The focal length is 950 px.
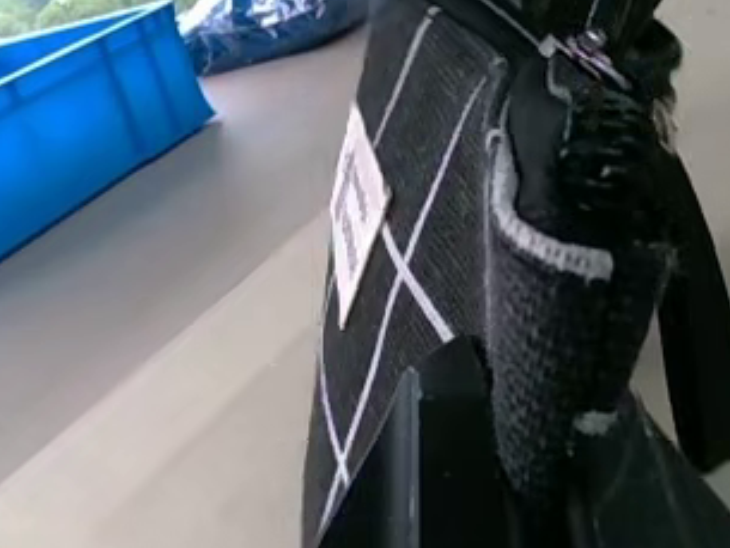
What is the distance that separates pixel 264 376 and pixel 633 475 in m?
0.23

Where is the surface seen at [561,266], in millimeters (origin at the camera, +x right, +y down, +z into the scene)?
(13, 0, 64)

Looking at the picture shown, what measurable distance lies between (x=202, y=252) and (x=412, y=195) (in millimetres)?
279

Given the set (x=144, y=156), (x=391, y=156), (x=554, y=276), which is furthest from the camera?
(x=144, y=156)

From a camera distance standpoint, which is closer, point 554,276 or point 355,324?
point 554,276

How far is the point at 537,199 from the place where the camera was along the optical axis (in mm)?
67

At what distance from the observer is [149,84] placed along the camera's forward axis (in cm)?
58.0

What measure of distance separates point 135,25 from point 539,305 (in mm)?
553

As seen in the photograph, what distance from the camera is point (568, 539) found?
0.212 ft

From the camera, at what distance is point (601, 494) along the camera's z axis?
0.213 feet

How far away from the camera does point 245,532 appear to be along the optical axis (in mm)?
224

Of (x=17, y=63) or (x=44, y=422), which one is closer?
(x=44, y=422)

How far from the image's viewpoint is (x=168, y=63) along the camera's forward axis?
0.59 metres

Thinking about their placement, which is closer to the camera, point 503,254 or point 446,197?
point 503,254

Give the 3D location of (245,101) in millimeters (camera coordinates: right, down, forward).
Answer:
(-80, -116, 655)

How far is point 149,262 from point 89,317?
0.05m

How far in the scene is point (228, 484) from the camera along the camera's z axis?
0.804 ft

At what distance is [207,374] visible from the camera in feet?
0.99

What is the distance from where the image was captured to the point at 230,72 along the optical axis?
75.9 cm

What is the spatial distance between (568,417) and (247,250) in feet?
1.10

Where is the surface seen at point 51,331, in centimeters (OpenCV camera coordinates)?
(-12.5, 2.3, 38.8)

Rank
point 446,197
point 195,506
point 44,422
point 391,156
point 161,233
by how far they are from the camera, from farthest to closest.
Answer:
point 161,233, point 44,422, point 195,506, point 391,156, point 446,197
